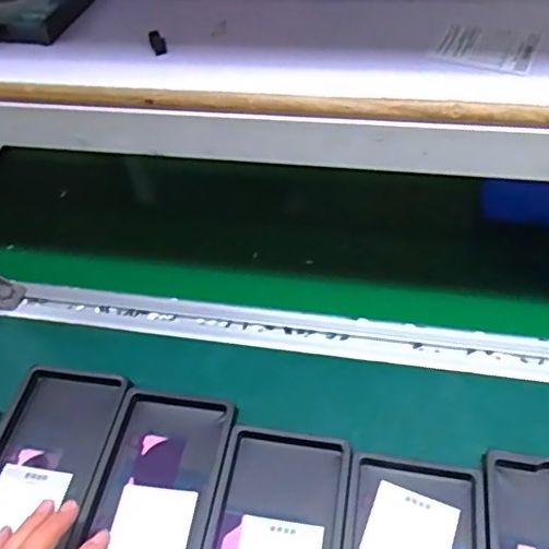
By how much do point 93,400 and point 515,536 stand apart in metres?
0.331

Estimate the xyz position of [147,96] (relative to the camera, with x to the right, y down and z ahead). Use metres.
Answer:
(-0.086, -0.121, 0.410)

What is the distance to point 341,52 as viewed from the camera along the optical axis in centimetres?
56.7

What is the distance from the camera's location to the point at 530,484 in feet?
1.447

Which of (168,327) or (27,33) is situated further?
(168,327)

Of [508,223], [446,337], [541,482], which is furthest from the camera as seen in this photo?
[508,223]

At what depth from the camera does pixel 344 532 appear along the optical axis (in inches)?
17.00

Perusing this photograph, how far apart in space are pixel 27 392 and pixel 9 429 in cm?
3.3

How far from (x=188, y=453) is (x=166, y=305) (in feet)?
0.524

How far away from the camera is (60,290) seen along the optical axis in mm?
613

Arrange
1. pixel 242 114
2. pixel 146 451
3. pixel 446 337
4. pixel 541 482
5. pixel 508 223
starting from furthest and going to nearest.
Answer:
pixel 508 223 > pixel 446 337 > pixel 146 451 > pixel 541 482 > pixel 242 114

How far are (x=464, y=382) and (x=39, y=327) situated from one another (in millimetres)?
388

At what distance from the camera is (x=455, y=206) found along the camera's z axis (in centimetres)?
61.2

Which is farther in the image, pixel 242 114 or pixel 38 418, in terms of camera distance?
pixel 38 418

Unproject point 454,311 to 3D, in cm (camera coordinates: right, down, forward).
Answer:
(18.8, 3.8, 64.1)

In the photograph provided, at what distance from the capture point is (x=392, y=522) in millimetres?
435

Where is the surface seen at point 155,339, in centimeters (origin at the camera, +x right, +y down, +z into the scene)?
(-10.8, 5.9, 56.1)

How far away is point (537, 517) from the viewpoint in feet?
1.403

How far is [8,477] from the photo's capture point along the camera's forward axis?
48.2cm

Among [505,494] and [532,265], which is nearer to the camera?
[505,494]

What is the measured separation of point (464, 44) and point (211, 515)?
14.82 inches

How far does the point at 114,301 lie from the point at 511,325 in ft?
1.321

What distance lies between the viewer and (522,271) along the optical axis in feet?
2.031
